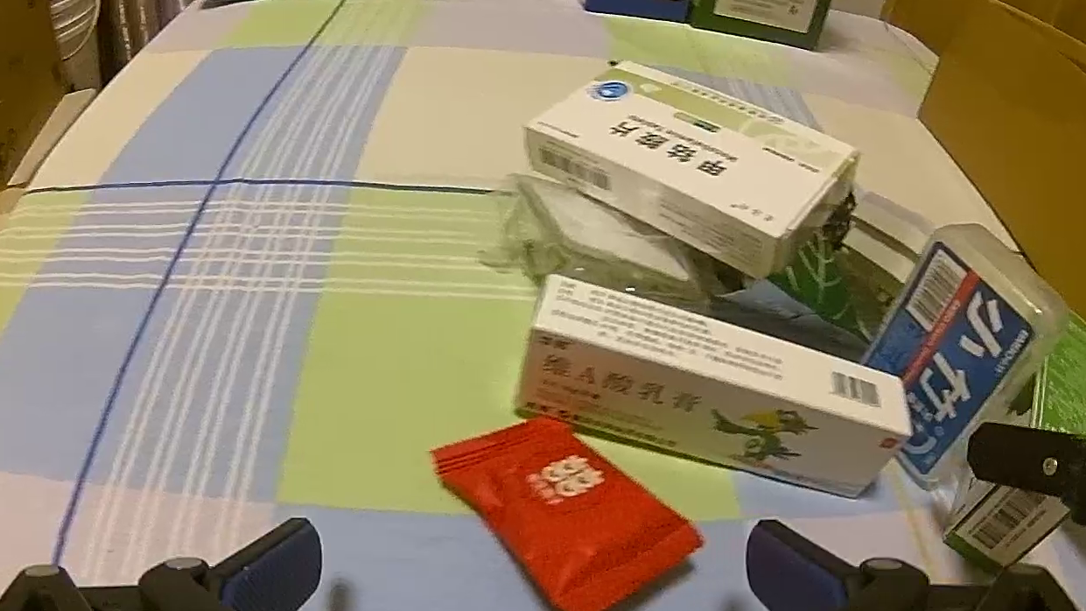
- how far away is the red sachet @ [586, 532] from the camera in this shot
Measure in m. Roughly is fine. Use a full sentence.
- The distance from the camera to the red sachet @ [586, 532] is 0.17m.
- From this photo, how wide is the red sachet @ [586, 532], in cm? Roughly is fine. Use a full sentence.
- The red sachet @ [586, 532] is approximately 4cm in width.
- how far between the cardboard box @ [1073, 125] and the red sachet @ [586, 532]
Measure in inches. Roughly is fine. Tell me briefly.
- Straight-line distance, the cardboard box @ [1073, 125] to the red sachet @ [586, 532]: 15in.
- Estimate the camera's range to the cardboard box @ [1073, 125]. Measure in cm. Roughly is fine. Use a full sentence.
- The estimated depth of the cardboard box @ [1073, 125] from the camera is 28cm.
